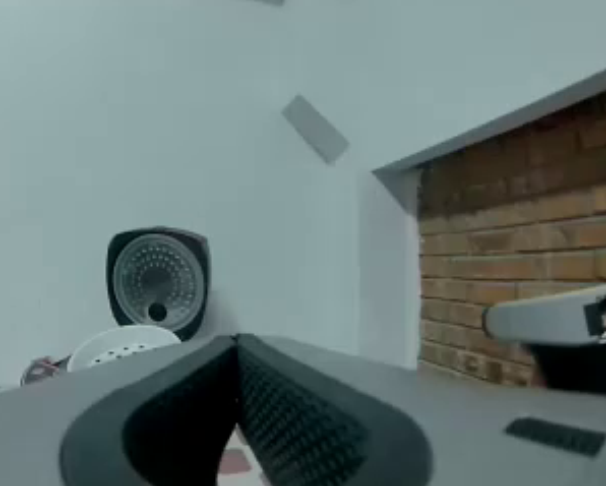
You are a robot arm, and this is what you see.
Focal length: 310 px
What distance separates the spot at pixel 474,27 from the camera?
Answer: The spot at pixel 474,27 sits about 51.7 centimetres away.
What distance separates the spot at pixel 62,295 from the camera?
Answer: The spot at pixel 62,295 sits about 65.1 centimetres away.
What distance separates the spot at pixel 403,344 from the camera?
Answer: The spot at pixel 403,344 sits about 90.1 centimetres away.
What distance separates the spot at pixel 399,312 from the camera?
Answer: The spot at pixel 399,312 sits about 89.7 centimetres away.
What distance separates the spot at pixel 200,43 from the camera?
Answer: The spot at pixel 200,43 sits about 81.9 centimetres away.
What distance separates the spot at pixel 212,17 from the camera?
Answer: The spot at pixel 212,17 sits about 83.6 centimetres away.
